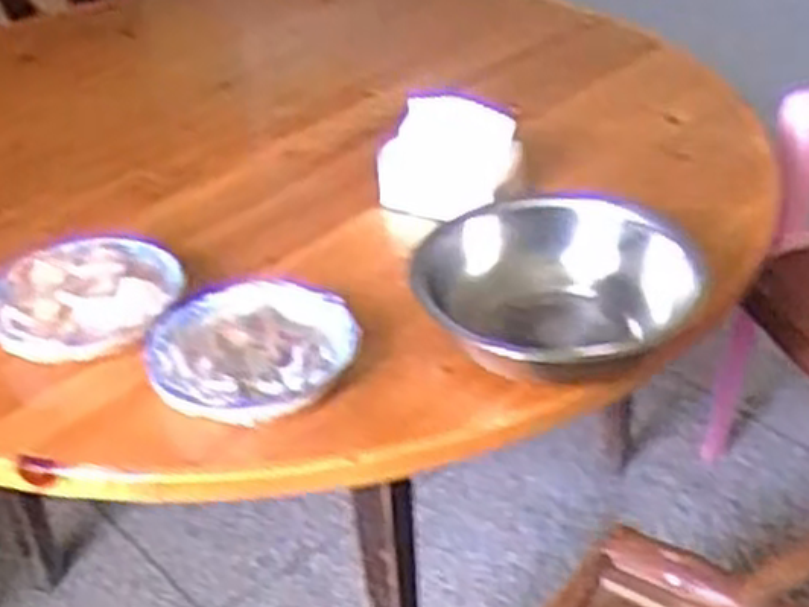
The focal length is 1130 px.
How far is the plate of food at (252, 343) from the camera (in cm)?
100.3
